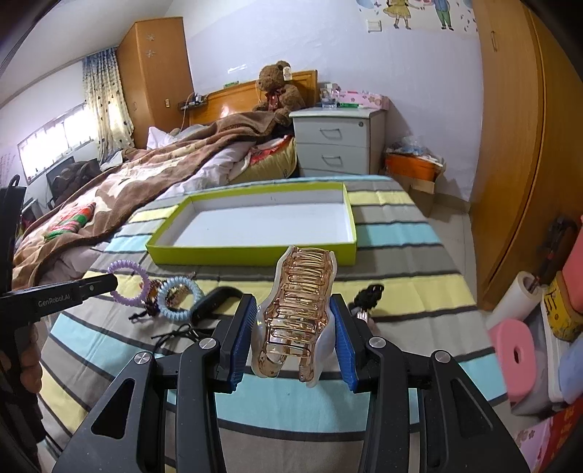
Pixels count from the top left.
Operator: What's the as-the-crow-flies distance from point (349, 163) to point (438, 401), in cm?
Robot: 107.6 centimetres
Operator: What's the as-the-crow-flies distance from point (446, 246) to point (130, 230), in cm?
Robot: 123.9 centimetres
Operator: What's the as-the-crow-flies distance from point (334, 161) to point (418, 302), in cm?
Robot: 96.5 centimetres
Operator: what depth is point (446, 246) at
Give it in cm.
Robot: 92.5 centimetres
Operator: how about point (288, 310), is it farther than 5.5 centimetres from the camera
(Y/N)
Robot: Y
